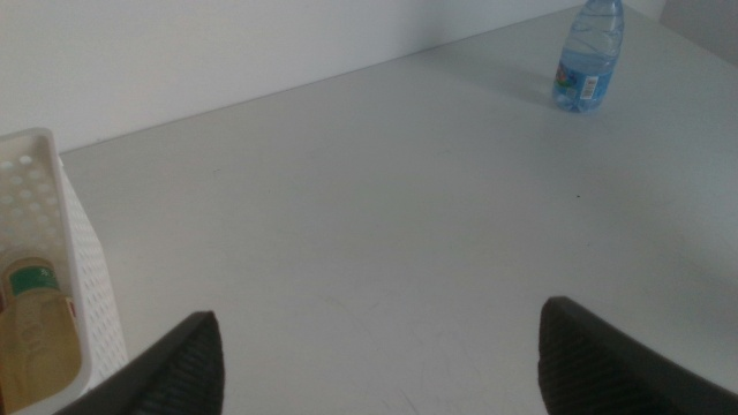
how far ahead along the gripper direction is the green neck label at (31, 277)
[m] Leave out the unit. 0.279
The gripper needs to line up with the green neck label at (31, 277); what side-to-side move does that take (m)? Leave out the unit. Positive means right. -0.278
